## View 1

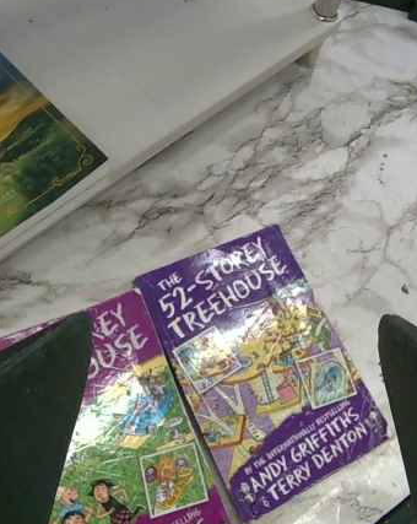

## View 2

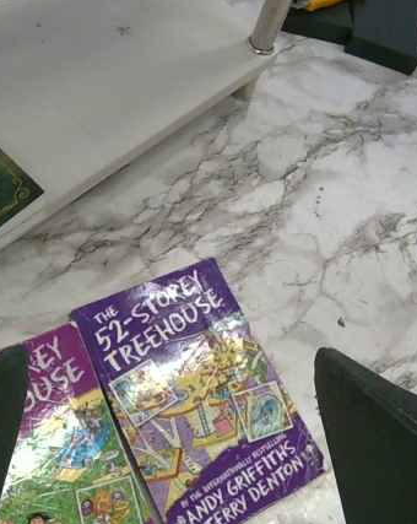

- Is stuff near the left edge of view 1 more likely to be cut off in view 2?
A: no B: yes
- B: yes
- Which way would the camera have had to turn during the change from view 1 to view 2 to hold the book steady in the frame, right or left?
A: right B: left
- B: left
